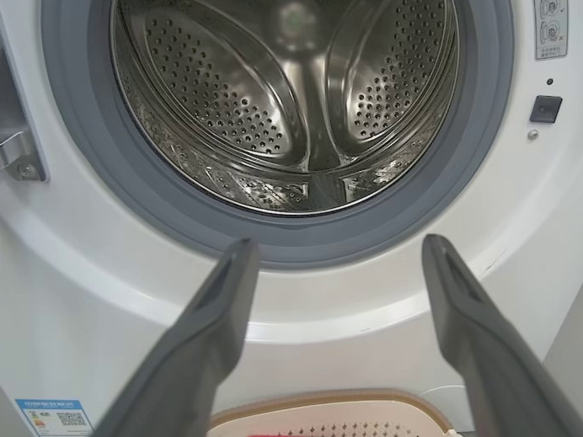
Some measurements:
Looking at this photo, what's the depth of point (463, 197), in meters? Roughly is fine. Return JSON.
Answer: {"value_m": 0.36}
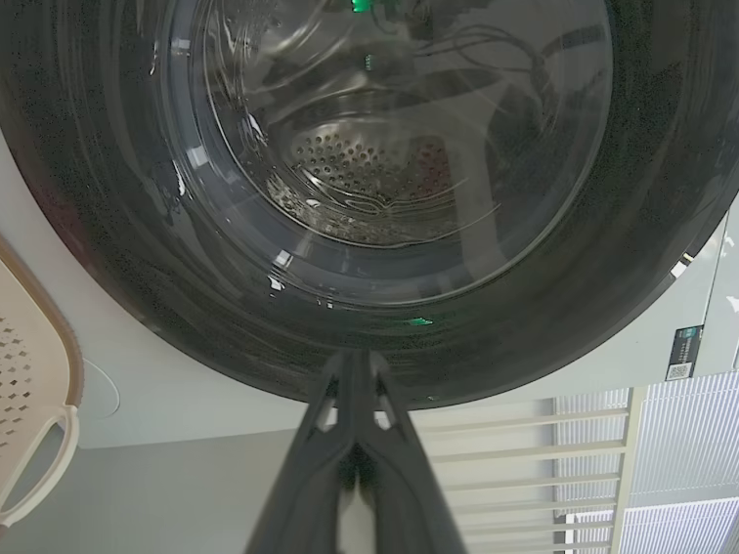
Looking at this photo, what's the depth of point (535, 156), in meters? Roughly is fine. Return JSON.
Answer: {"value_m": 0.37}
